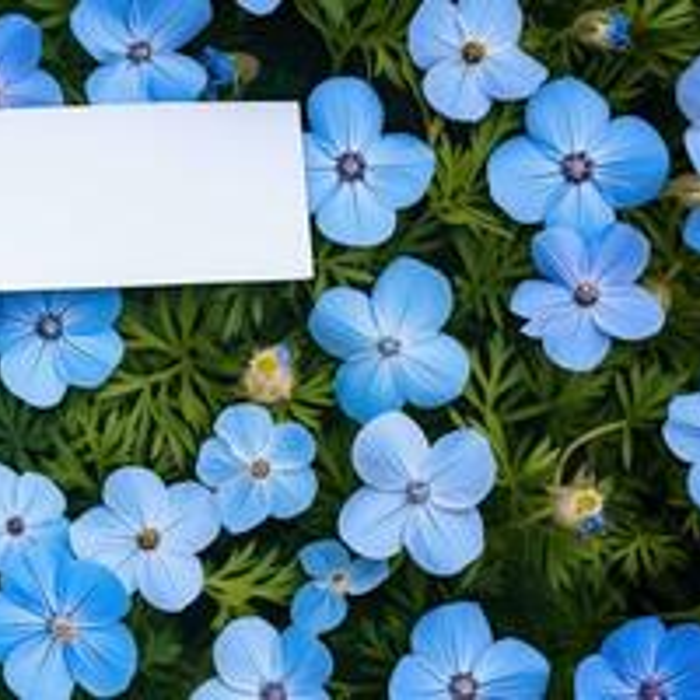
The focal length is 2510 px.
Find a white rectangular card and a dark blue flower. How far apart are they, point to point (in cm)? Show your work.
White rectangular card: at (50, 201), depth: about 42.2 cm
Dark blue flower: at (575, 162), depth: about 42.8 cm
Offset across the image: about 9.0 cm
Depth offset = 42.8 - 42.2 = 0.6 cm
Straight-line distance = sqrt(offset across the image^2 + depth offset^2) = sqrt(9.0^2 + 0.6^2) = 9.0 cm
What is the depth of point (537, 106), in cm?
42.9
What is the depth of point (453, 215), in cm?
43.0
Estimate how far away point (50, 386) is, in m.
0.425
